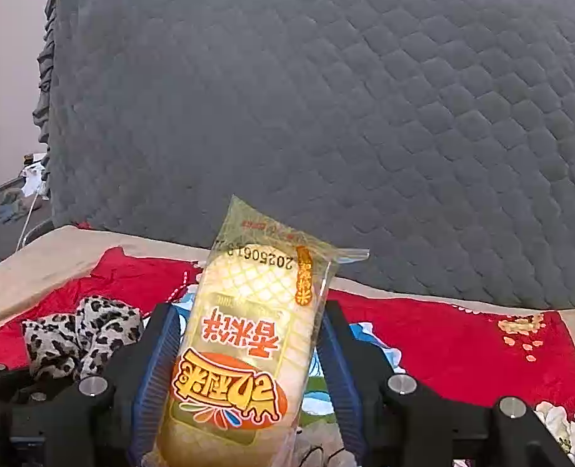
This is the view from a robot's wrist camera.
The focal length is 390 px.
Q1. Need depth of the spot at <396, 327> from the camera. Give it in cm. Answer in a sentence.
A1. I'd estimate 52.5 cm.

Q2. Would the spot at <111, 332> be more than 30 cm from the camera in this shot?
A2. no

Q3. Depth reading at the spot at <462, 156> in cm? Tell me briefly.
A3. Approximately 58.7 cm.

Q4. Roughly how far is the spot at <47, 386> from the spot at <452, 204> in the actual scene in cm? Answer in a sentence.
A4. They're about 62.3 cm apart.

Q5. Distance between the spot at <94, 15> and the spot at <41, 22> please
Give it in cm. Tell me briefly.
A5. Straight line: 49.3 cm.

